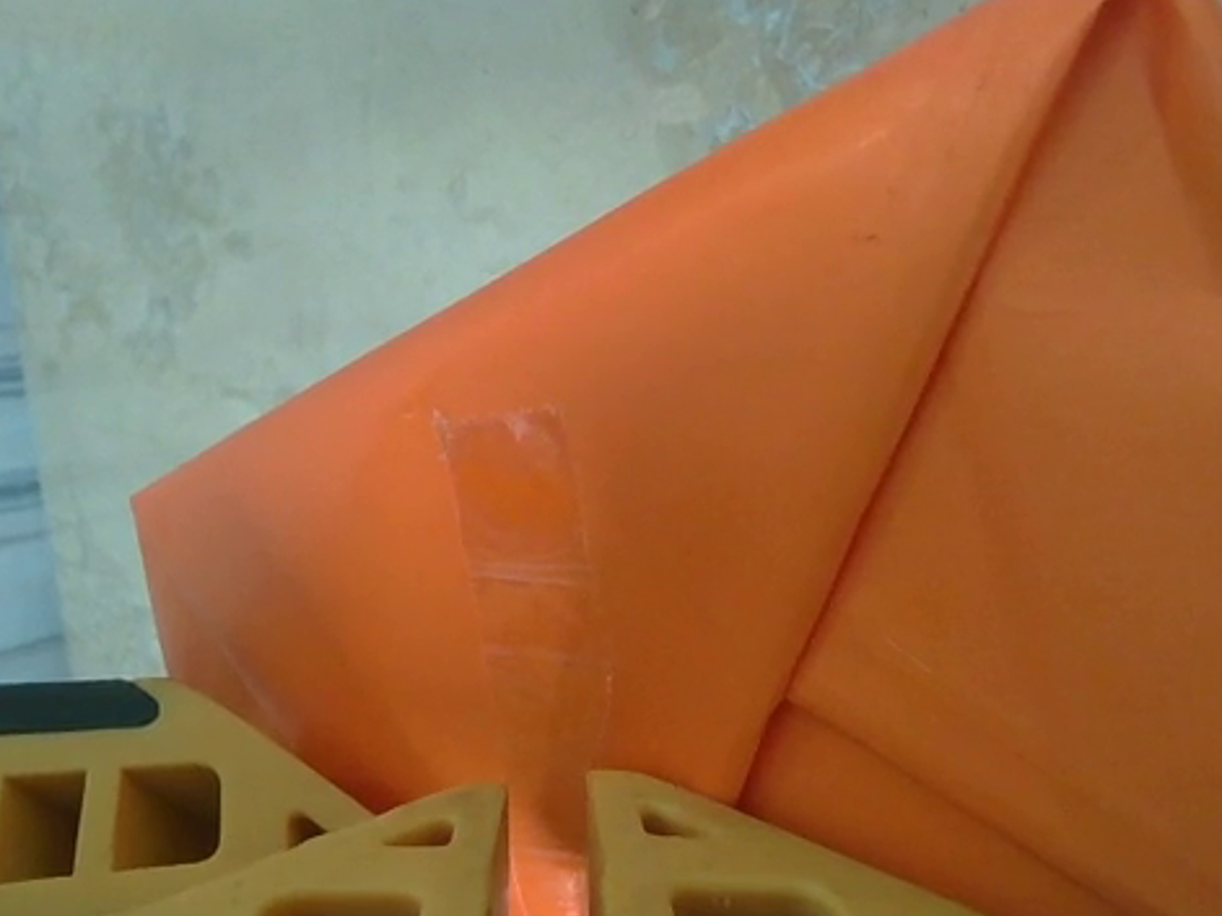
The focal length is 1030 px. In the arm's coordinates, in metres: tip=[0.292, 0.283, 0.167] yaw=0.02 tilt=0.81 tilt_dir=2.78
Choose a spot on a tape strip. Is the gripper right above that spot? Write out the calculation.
Tape strip: pixel (522, 564)
Spot straight below the gripper: (561, 819)
Offset right in the picture: about -0.003 m
Offset up in the picture: about 0.024 m
Picture right, in the arm's axes = (cos(yaw), sin(yaw)) = (cos(0.02), sin(0.02)) = (1.000, 0.020)
Picture up, in the arm's axes = (-sin(yaw), cos(yaw)) = (-0.020, 1.000)
Move = offset right * picture right + offset up * picture up = -0.003 * (1.000, 0.020) + 0.024 * (-0.020, 1.000) = (-0.003, 0.024) m
Target = tip + move = (0.292, 0.283) + (-0.003, 0.024) = (0.289, 0.307) m
Length of the move = sqrt((-0.003)^2 + 0.024^2) = 0.024 m
Lined up (within 0.02 m)? 0.024 >= 0.02, so no
